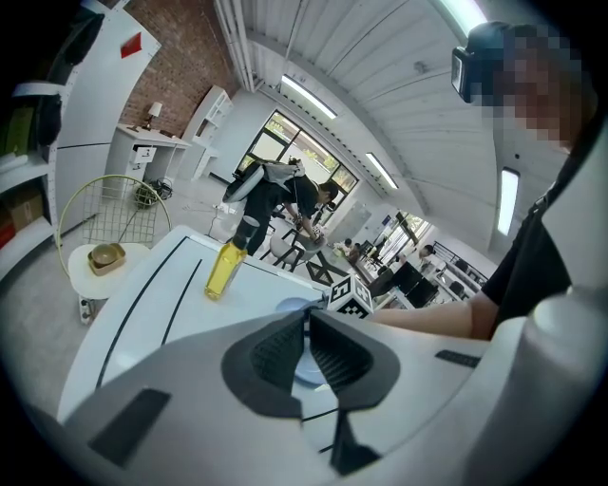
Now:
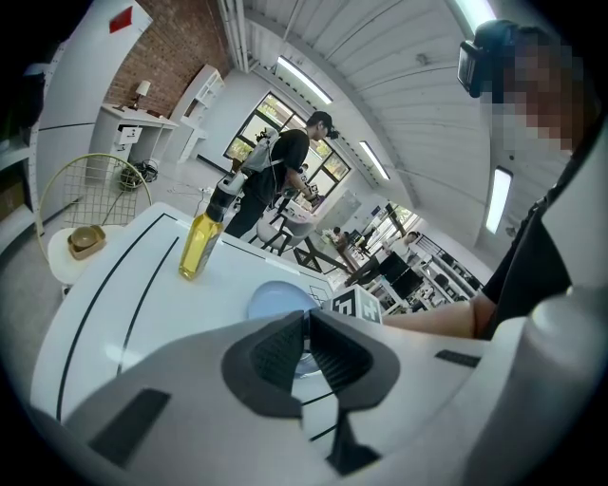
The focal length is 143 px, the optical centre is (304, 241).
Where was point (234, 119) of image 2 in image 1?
[243, 137]
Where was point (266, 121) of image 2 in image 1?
[274, 138]
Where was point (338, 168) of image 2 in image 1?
[346, 180]
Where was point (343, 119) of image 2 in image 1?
[348, 132]
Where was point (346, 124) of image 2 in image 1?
[351, 137]
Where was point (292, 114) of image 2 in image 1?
[298, 130]
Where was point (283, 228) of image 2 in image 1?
[295, 243]
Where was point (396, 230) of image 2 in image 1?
[408, 238]
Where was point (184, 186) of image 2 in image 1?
[198, 203]
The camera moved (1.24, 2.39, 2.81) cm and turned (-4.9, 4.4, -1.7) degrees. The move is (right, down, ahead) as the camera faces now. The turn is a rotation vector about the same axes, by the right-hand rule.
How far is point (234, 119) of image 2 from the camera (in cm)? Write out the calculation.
Match in image 1: (243, 137)
Lens distortion: too large to triangulate
Depth by eye: about 263.6 cm
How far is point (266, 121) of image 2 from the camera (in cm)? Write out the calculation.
Match in image 1: (274, 138)
Lens distortion: too large to triangulate
Depth by eye: about 306.8 cm
